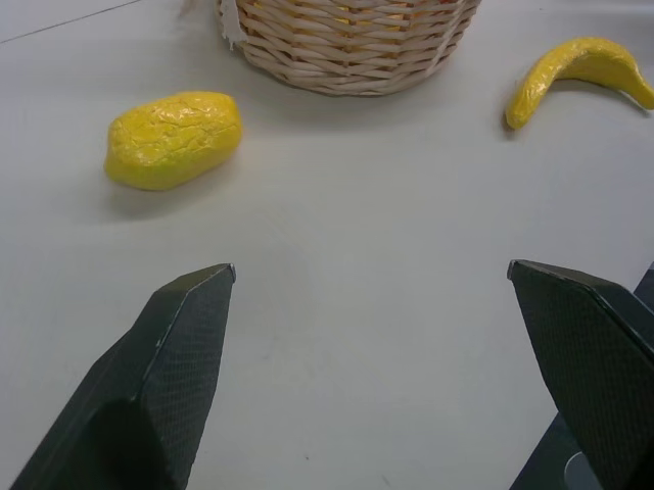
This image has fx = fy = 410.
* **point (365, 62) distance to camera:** 10.3 inches
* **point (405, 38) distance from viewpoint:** 9.9 inches
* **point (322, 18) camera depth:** 9.4 inches
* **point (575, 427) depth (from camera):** 2.9 inches
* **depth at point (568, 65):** 12.4 inches
